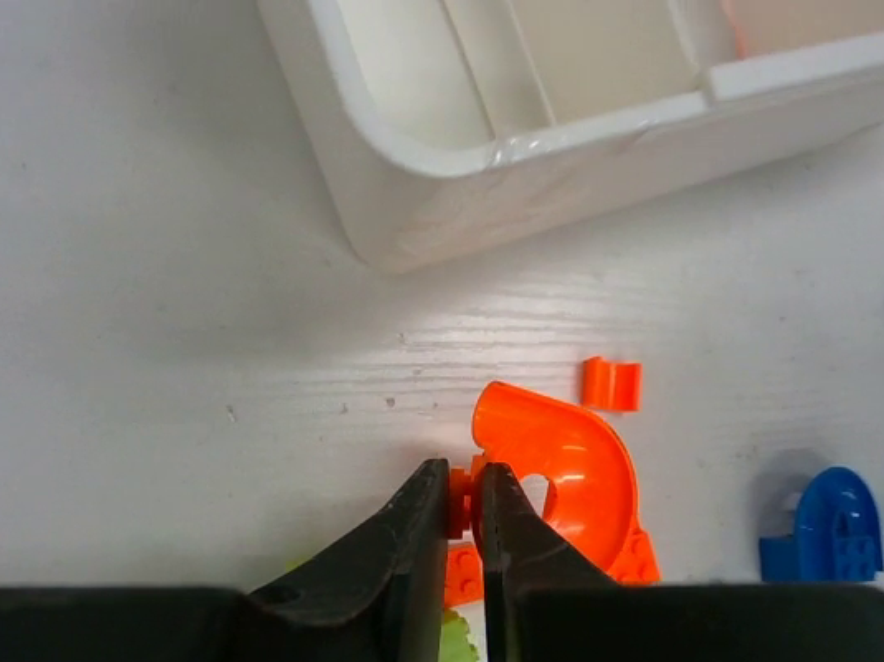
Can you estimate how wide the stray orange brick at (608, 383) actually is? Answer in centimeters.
1.8 cm.
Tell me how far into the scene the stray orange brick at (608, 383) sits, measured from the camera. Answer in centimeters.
20.7 cm.
